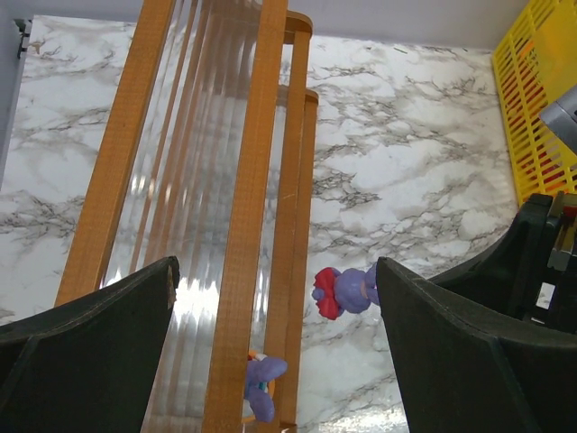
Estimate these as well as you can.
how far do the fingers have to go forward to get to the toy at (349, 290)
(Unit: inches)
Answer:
2.2 in.
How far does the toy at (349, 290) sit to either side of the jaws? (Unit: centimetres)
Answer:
Right by 5.3 cm.
